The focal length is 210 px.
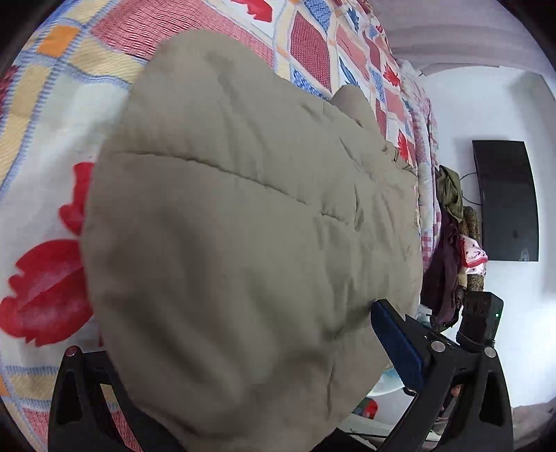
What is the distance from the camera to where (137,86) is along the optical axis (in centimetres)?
6.5

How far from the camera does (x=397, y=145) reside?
513mm

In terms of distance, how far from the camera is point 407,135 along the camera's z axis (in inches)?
24.65

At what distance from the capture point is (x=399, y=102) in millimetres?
539

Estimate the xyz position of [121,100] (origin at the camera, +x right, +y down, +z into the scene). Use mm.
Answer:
(-79, -69, 68)

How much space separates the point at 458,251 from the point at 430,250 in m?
0.173

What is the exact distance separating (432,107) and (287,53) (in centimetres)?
134.8

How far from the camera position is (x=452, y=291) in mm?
647

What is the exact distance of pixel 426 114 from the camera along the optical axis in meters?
0.835

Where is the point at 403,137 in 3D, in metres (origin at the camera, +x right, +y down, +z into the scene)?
(0.400, -0.324, 0.554)

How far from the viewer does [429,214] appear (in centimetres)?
74.7

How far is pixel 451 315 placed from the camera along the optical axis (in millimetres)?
661

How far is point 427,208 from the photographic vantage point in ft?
2.478

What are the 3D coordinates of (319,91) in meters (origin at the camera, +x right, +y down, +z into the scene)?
(0.050, -0.186, 0.224)
